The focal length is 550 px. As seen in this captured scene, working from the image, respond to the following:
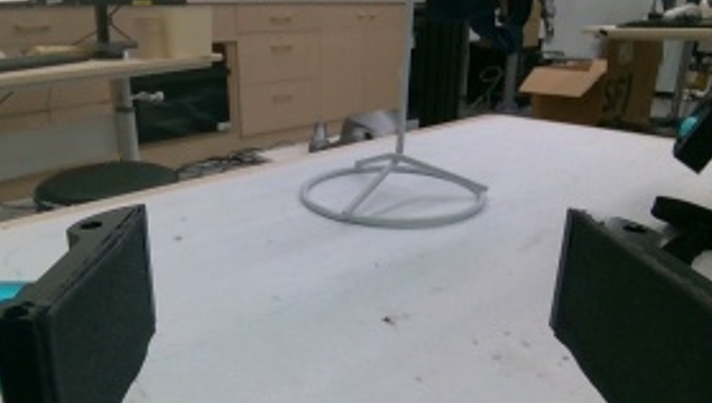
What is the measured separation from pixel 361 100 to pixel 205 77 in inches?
43.73

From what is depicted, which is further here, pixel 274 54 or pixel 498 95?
pixel 498 95

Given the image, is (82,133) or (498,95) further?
(498,95)

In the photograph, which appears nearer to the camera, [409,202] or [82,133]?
[409,202]

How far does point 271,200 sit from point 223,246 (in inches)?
3.47

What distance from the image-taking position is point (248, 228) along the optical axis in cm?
35.4

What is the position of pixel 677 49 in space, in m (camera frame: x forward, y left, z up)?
(3.724, -2.013, 0.958)

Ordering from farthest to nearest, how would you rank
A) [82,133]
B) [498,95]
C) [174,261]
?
[498,95]
[82,133]
[174,261]

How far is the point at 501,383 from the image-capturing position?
0.703 ft

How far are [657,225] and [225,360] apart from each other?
29.9 centimetres

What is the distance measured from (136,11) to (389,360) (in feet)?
6.306

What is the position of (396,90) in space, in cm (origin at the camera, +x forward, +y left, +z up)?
(380.1, -26.4, 74.9)

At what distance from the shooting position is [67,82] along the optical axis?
4.249 feet

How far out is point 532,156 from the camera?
0.546m

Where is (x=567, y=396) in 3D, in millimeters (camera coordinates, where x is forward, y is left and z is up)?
(209, -77, -71)

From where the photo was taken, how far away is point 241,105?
2995 mm

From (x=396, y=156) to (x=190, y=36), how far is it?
1344 millimetres

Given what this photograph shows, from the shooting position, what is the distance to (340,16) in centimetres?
331.5

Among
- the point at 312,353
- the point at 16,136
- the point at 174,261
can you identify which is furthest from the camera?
the point at 16,136

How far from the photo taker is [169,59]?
156.6cm

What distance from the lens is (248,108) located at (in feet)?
9.952

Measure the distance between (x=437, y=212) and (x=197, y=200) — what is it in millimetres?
174

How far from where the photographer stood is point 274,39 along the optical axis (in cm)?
303.4
